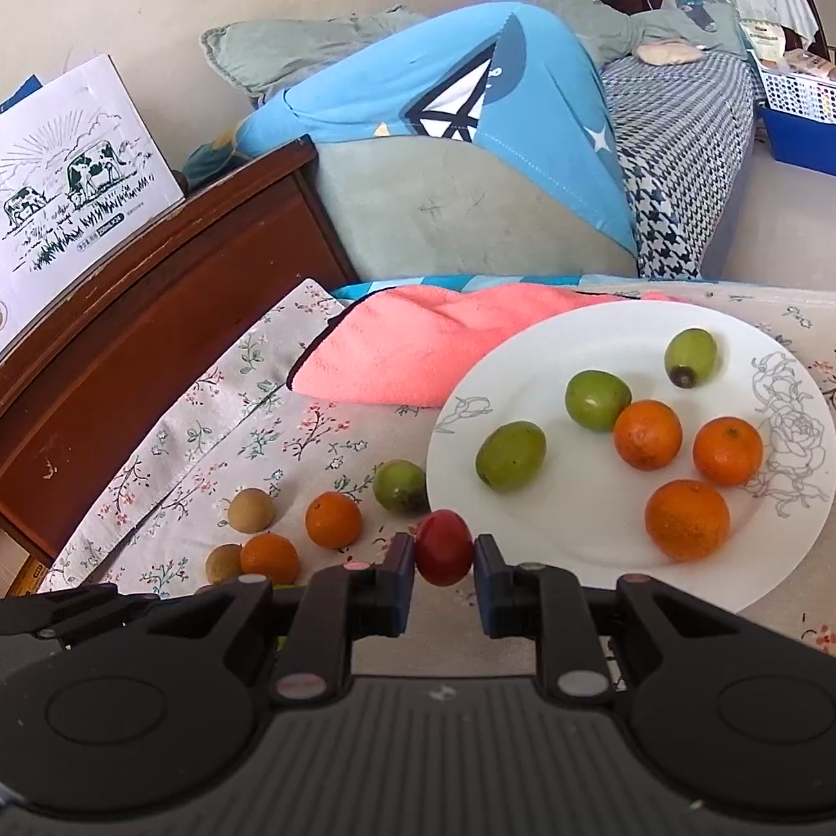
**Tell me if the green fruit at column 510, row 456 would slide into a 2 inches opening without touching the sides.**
Yes

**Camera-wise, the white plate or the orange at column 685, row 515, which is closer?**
orange

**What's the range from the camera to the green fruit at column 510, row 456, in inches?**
8.5

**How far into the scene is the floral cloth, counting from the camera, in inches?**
14.5

